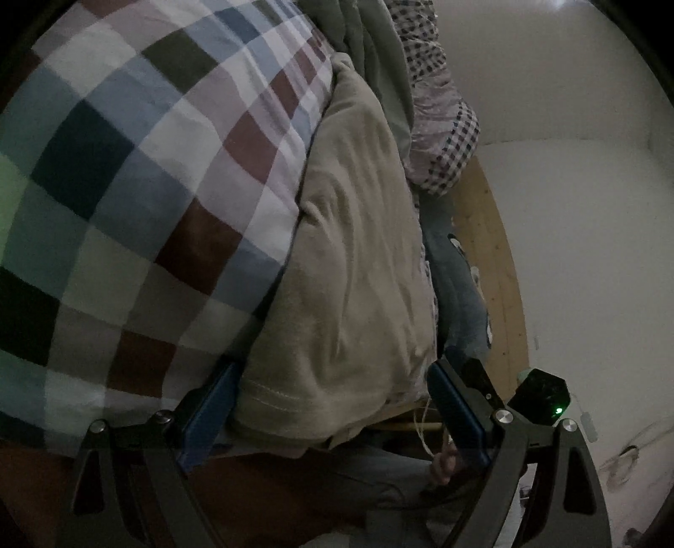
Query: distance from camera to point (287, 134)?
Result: approx. 11 centimeters
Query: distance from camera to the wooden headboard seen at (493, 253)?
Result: approx. 105 centimeters
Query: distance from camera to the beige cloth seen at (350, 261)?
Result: approx. 14 centimeters
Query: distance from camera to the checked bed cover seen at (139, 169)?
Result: approx. 5 centimeters
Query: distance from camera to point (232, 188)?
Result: approx. 8 centimeters
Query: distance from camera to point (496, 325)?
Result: approx. 95 centimeters
